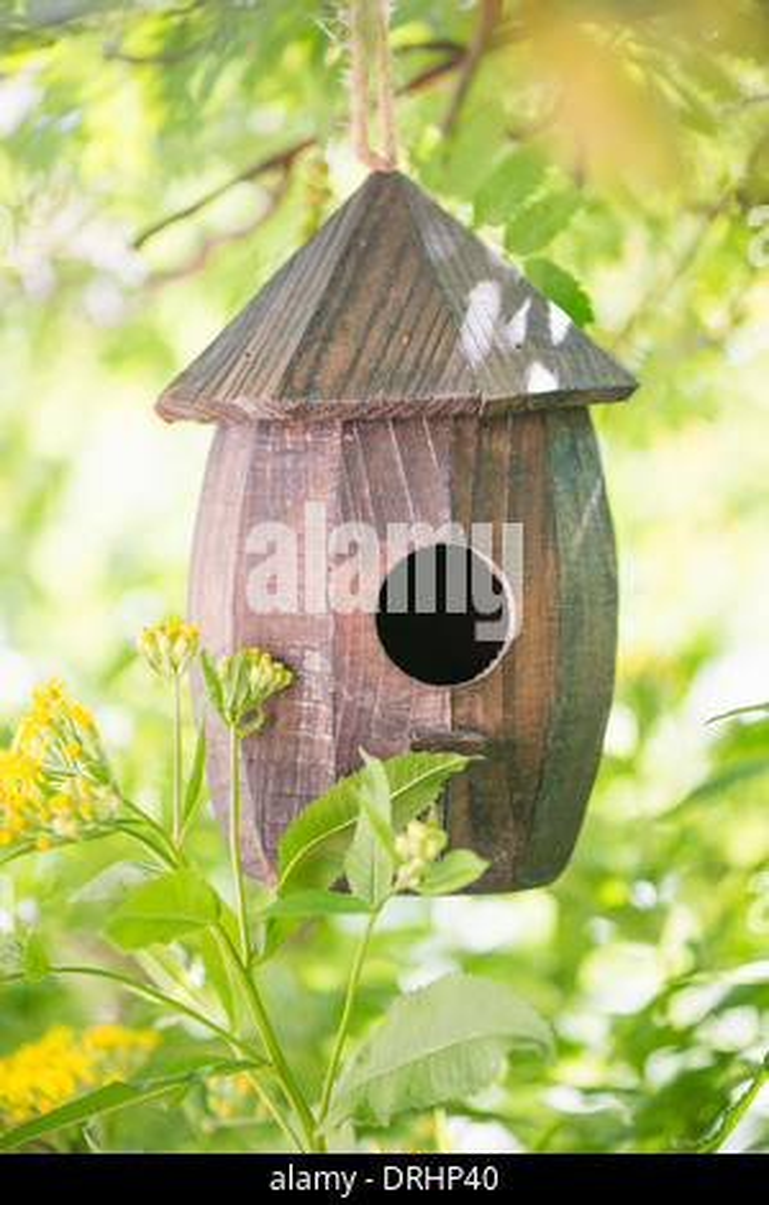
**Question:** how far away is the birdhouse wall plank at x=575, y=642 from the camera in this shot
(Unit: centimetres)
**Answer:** 59.0 centimetres

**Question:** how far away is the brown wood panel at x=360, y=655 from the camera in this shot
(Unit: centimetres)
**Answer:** 57.0 centimetres

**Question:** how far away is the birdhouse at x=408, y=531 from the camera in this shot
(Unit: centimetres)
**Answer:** 56.6 centimetres

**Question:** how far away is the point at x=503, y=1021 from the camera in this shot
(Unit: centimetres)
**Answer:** 47.0 centimetres

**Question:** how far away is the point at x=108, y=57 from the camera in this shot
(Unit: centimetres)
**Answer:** 75.2 centimetres

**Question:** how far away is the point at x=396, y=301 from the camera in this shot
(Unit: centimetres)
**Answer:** 57.3 centimetres

